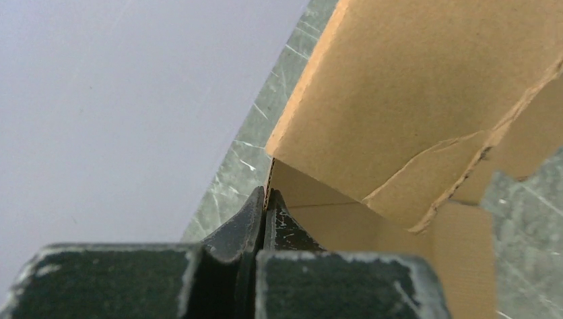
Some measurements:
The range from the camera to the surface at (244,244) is 0.080 m.
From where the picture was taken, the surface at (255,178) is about 0.576 m away.
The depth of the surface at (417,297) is 0.031 m.
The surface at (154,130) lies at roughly 0.529 m from the camera.
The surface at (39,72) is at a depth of 0.392 m.
